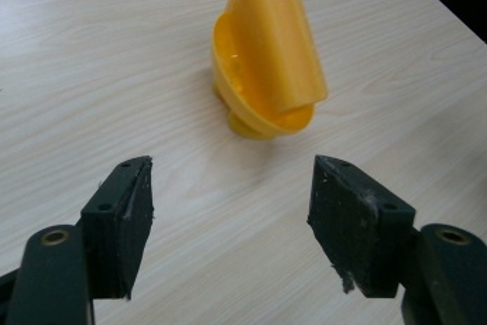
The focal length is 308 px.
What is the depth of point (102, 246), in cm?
7.0
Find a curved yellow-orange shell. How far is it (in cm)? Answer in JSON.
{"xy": [268, 64], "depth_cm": 21.6}
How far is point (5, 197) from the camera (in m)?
0.213
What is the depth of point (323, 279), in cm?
24.3
